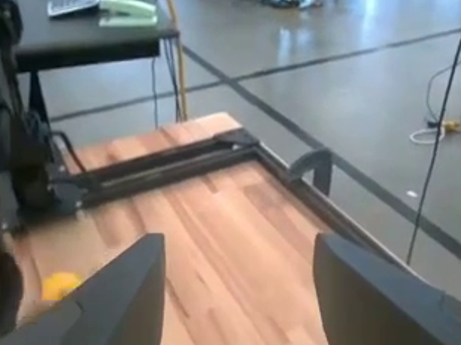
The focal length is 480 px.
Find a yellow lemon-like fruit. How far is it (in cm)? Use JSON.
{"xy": [52, 283], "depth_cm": 55.3}
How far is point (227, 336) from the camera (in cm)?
53.5
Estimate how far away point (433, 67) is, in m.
3.305
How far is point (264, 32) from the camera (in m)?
4.038
